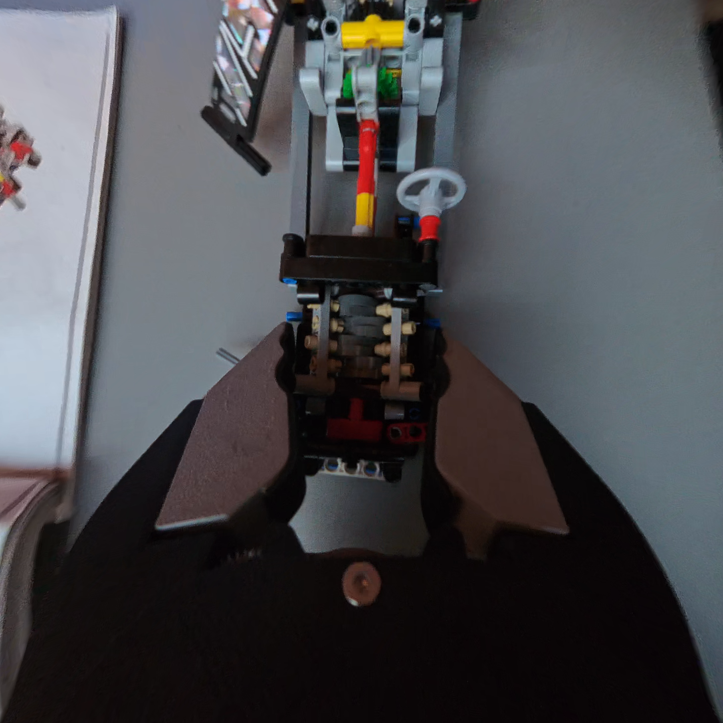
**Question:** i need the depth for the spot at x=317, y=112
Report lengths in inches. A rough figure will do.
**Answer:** roughly 6 inches

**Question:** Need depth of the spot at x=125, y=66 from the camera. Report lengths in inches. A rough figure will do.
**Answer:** roughly 7 inches

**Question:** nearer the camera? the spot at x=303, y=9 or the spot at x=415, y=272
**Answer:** the spot at x=415, y=272

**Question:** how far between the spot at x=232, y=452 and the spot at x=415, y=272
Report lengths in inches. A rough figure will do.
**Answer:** roughly 3 inches

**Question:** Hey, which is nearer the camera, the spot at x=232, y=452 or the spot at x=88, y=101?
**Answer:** the spot at x=232, y=452

